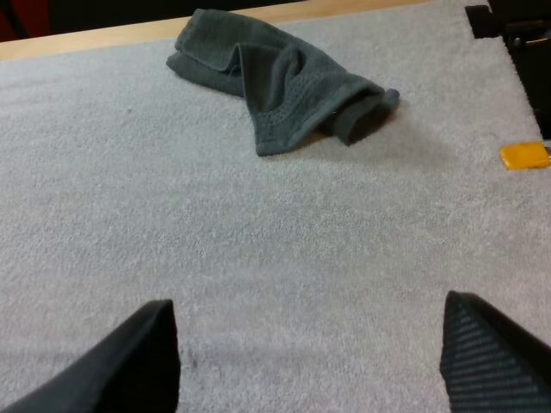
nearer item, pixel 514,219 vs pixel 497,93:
pixel 514,219
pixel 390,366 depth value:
33.9 cm
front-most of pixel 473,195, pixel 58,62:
pixel 473,195
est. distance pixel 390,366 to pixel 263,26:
40.4 cm
